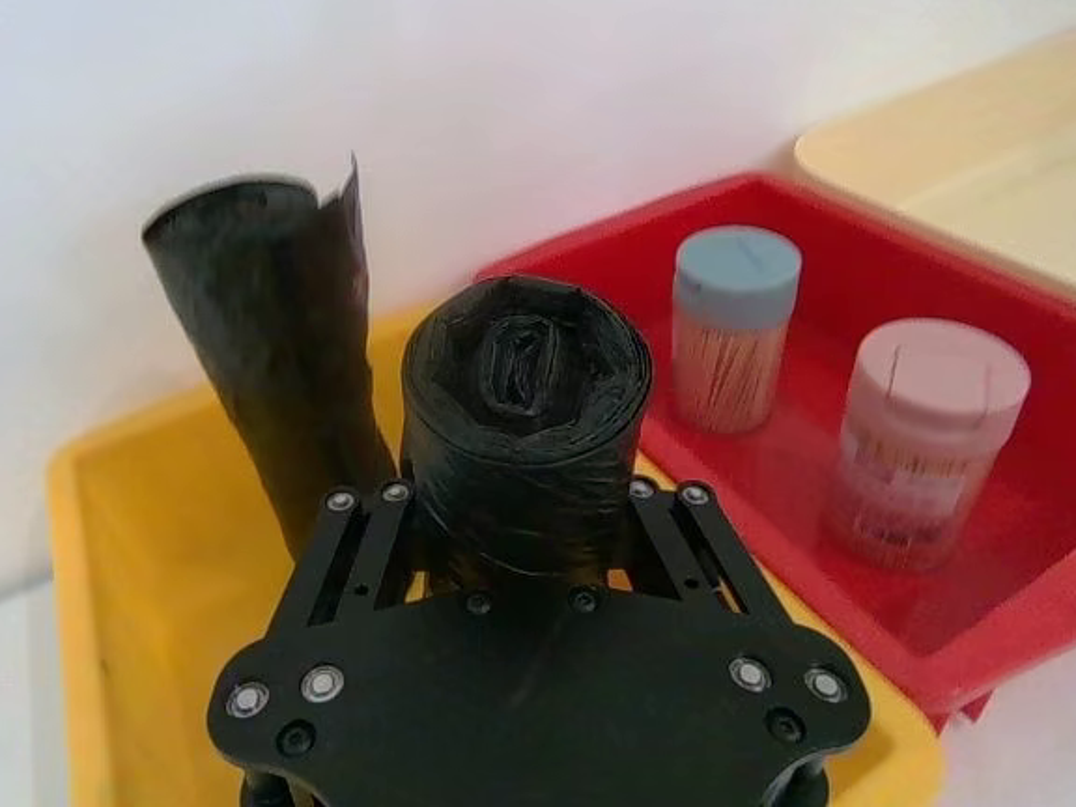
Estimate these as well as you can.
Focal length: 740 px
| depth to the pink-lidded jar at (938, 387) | 23.1 cm |
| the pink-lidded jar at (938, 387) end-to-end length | 9.1 cm |
